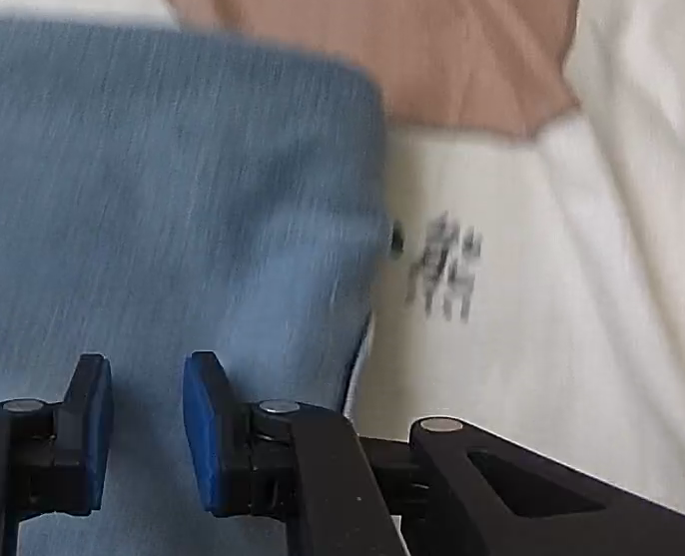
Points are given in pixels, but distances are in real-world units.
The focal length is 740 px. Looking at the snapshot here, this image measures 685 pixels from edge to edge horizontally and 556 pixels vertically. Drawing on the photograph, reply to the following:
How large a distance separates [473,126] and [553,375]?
2.87 inches

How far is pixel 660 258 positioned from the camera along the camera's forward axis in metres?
0.194

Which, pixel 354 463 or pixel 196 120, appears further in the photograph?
pixel 196 120

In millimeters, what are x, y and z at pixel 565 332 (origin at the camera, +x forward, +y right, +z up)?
(190, 59, -15)

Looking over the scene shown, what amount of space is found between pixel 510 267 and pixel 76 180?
114mm

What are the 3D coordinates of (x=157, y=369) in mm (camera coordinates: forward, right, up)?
(136, -34, -18)

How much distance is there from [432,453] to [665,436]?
117 mm

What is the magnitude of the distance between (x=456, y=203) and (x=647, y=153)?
6.1cm

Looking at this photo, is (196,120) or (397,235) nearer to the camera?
(196,120)

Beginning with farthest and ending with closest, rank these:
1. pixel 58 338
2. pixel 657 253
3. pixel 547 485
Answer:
pixel 657 253 > pixel 58 338 > pixel 547 485

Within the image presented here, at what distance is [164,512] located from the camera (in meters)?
0.131

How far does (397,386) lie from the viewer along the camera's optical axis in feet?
0.622

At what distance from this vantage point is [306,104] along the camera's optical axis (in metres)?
0.178

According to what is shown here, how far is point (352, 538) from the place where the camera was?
0.071 meters

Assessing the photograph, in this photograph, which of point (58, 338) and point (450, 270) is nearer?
point (58, 338)

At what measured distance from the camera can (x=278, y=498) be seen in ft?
0.318

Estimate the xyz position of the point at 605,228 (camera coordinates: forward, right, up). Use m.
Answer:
(0.198, 0.074, 0.012)

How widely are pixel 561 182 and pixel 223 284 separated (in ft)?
0.331

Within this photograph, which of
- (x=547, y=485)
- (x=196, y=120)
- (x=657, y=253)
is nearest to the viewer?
(x=547, y=485)

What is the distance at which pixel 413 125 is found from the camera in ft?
0.689

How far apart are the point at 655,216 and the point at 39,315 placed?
16.2 cm

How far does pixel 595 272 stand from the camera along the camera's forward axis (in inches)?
7.65

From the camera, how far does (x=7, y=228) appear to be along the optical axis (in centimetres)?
13.8
